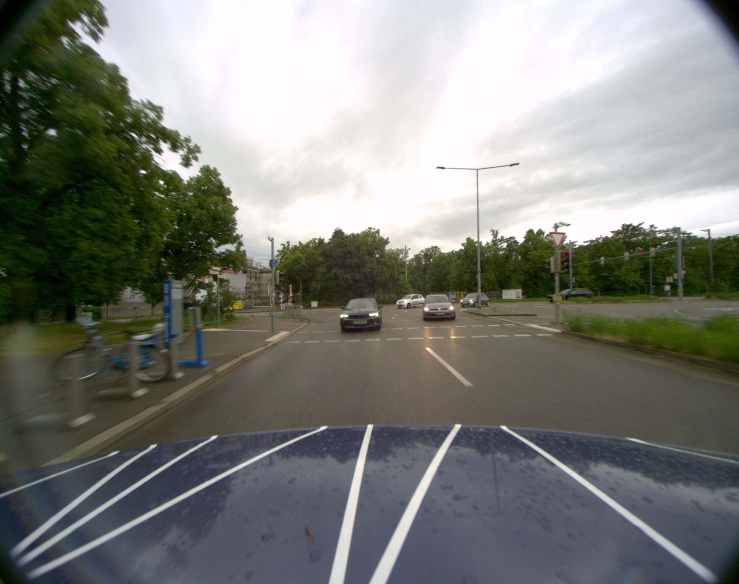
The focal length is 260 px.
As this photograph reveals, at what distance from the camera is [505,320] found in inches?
539

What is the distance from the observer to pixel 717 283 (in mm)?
46704

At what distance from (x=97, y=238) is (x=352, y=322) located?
877cm

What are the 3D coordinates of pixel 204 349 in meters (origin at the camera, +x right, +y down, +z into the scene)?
(-5.00, 1.64, 7.80)

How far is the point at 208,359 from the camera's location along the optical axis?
258 inches

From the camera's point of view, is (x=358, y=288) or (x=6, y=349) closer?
(x=6, y=349)

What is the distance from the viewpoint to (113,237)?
10.3 metres

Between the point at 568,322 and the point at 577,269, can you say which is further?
the point at 577,269

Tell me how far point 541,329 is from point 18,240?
16.9 meters

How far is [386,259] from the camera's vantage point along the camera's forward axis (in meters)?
46.3

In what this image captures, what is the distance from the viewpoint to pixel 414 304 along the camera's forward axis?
95.1 ft

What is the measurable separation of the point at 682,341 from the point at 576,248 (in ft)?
168

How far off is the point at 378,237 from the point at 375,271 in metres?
7.73

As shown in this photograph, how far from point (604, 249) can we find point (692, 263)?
693 inches

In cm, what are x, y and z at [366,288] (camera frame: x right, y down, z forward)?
(-87, -117, 4775)

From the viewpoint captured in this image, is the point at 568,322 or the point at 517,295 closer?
the point at 568,322

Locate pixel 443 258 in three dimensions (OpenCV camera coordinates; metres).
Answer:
(19.85, -9.87, 71.05)

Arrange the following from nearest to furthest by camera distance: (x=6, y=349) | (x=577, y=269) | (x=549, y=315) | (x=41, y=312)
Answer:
(x=6, y=349), (x=41, y=312), (x=549, y=315), (x=577, y=269)

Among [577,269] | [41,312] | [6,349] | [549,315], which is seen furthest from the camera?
[577,269]

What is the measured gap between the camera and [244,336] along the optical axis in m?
10.7

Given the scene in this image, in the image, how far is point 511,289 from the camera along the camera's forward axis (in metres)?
47.5

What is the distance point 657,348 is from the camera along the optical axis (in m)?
5.66

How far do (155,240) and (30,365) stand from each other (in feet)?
19.1
